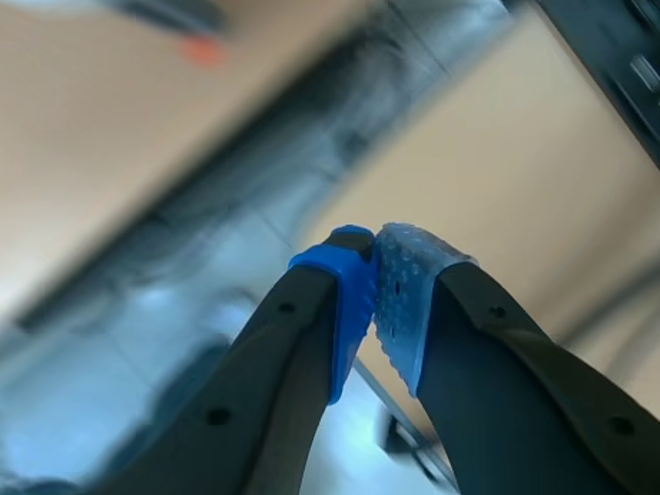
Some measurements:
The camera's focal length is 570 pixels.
the spot at pixel x=149, y=325 camera depth: 41.7 inches
camera range to the spot at pixel x=570, y=261: 14.9 inches
dist the spot at pixel x=149, y=325 to the spot at pixel x=181, y=336: 2.5 inches
farther from viewpoint the spot at pixel x=527, y=165 vs the spot at pixel x=569, y=487: The spot at pixel x=527, y=165
the spot at pixel x=603, y=263 depth (from camera): 14.9 inches
the spot at pixel x=570, y=261 → the spot at pixel x=569, y=487 length: 13.4 inches
nearer of the spot at pixel x=181, y=336 and the spot at pixel x=566, y=110: The spot at pixel x=566, y=110
